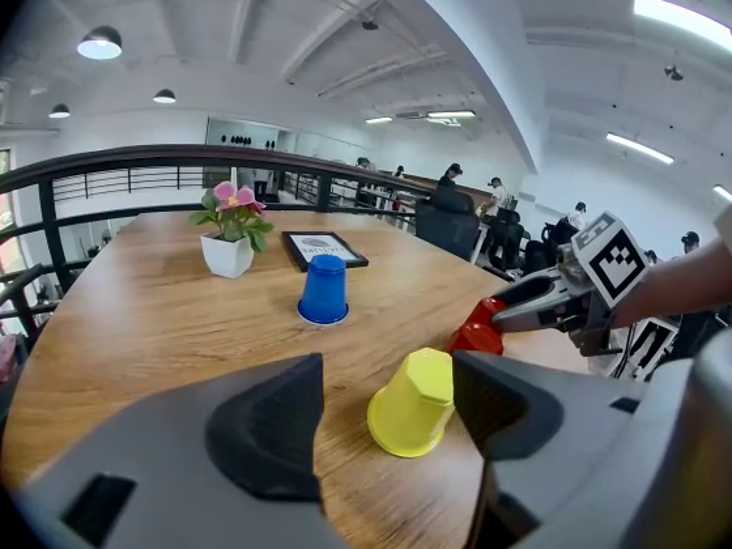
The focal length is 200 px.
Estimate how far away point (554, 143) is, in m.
3.053
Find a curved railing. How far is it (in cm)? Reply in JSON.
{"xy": [318, 174], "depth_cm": 85.5}
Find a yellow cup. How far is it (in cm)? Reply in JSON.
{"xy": [408, 413], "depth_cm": 11.6}
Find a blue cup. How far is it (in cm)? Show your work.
Position in the image: (322, 303)
Endpoints: (303, 290), (344, 290)
Apparent size = 344 - 303 = 41 px
Real size ≈ 5.2 cm
Depth = focal length · real size / apparent size = 200 · 5.2 / 41 = 25.4 cm
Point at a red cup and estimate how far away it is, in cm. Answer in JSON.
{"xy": [475, 336], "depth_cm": 17.3}
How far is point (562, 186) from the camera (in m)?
3.142
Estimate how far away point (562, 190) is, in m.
3.155
